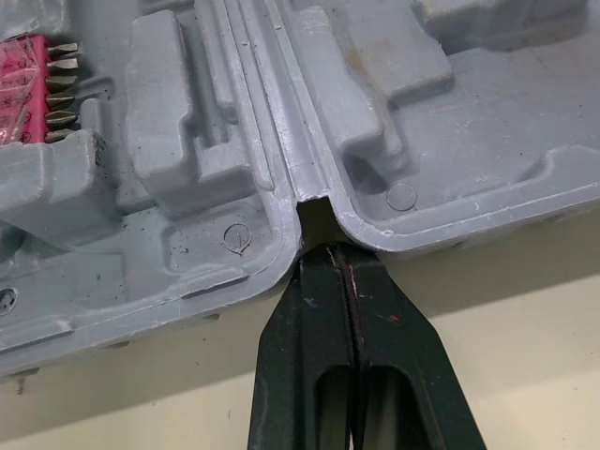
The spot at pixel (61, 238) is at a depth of 10.8 centimeters.
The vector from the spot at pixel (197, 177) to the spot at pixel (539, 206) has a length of 8.3 centimeters.
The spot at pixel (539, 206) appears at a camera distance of 7.8 centimeters.
